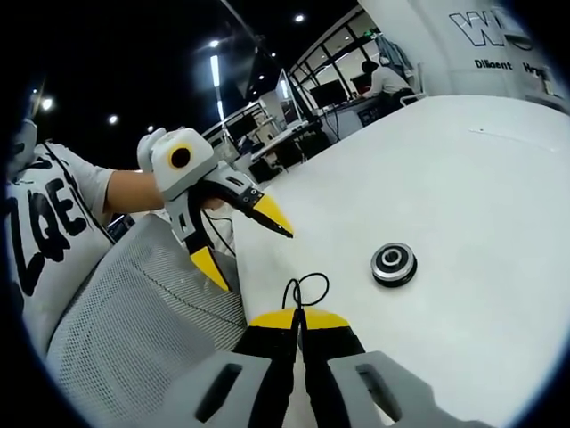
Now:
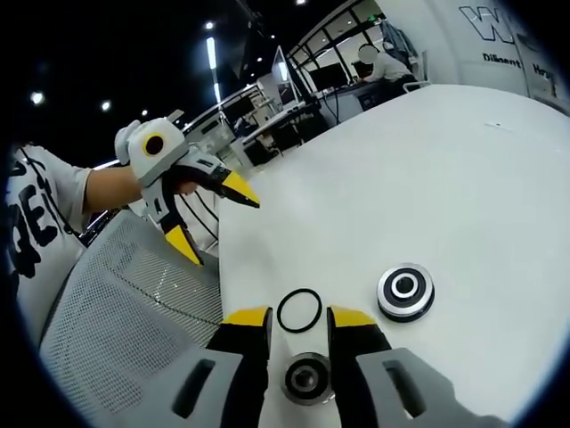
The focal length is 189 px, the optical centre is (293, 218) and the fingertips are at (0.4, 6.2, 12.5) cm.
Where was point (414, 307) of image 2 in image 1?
[400, 272]
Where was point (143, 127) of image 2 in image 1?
[169, 136]
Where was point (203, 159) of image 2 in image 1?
[233, 176]
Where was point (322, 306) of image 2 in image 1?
[329, 283]
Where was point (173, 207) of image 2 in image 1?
[199, 225]
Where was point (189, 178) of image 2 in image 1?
[216, 195]
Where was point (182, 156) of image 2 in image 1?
[210, 171]
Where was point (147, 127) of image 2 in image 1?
[174, 138]
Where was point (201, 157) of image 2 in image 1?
[231, 174]
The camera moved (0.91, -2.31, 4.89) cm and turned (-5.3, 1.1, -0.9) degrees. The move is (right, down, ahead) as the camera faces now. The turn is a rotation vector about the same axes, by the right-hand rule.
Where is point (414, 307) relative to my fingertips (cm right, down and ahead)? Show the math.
In image 1: (400, 272)
Lens distortion: too large to triangulate
Depth by eye ≈ 9.3 cm
Right of the camera ≈ 7.8 cm
Down from the camera ≈ 5.7 cm
Offset = (right, down, depth) - fingertips = (7.8, 5.7, 9.3) - (0.4, 6.2, 12.5) = (7.4, -0.5, -3.2) cm
Between the fingers? no
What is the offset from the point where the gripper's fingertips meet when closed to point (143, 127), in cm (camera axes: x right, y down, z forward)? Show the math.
In image 1: (169, 136)
Lens distortion: too large to triangulate
Depth by eye ≈ 14.7 cm
Right of the camera ≈ -17.4 cm
Down from the camera ≈ -10.6 cm
Offset = (right, down, depth) - fingertips = (-17.4, -10.6, 14.7) - (0.4, 6.2, 12.5) = (-17.8, -16.8, 2.2) cm
Between the fingers? no
